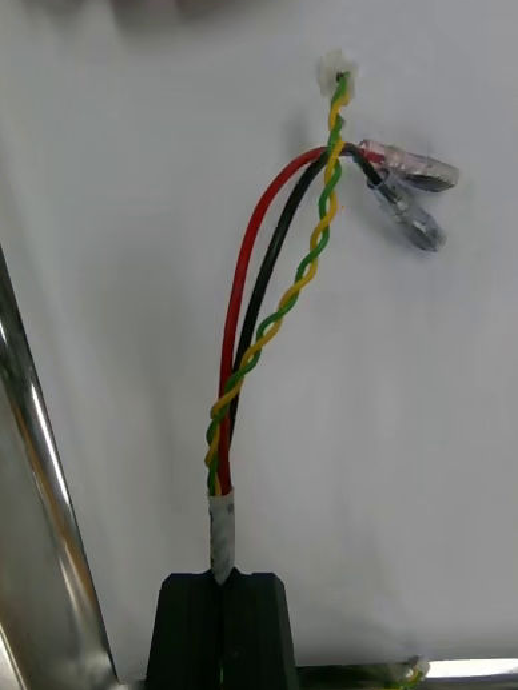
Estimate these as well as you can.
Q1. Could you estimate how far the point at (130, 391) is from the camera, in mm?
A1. 137

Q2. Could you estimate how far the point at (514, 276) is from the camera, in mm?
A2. 125

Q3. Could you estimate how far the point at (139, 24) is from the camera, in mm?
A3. 106

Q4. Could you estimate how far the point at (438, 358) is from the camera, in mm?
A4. 133

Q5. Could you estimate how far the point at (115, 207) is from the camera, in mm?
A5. 120

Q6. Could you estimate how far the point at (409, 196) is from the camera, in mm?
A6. 118

